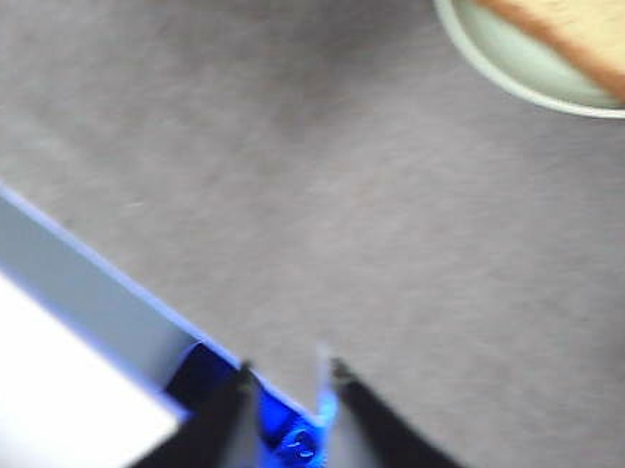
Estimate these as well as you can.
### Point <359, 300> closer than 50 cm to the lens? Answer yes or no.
Yes.

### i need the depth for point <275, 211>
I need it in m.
Around 0.375 m.

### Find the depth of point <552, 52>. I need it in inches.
Around 13.5 in.

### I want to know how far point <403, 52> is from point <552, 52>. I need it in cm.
Around 7.9 cm.

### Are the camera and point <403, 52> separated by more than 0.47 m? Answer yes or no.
No.

